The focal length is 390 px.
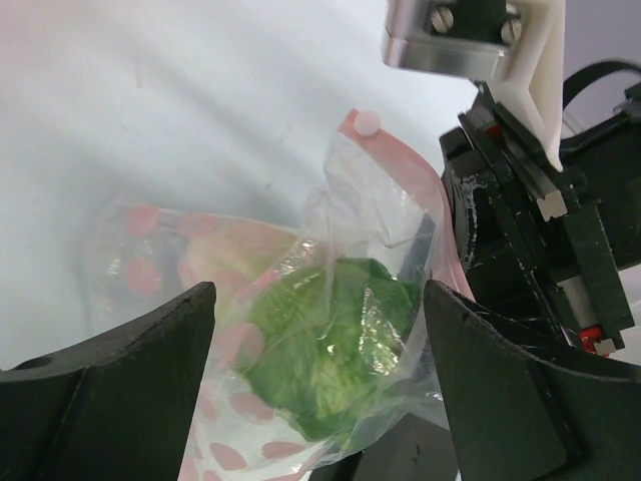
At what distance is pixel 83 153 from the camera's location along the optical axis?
29.8 centimetres

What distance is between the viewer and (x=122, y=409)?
82 mm

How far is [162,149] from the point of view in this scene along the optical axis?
32.3cm

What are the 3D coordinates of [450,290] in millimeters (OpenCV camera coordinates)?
(44, 19, 137)

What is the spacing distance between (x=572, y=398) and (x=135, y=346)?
8.5cm

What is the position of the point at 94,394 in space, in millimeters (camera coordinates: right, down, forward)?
(-42, 29, 71)

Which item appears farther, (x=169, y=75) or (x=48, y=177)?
(x=169, y=75)

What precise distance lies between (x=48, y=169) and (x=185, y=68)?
137 millimetres

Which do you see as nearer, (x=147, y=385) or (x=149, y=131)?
(x=147, y=385)

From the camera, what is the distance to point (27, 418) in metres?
0.056

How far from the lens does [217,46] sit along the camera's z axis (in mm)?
354

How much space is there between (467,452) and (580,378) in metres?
0.059

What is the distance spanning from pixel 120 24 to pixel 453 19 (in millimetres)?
311

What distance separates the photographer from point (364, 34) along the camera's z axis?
1.402ft

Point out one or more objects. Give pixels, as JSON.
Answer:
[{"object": "lettuce", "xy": [331, 351]}, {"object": "zip strip", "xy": [401, 180]}]

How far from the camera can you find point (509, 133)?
142mm

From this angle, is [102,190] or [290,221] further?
[290,221]

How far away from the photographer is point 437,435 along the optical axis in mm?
405
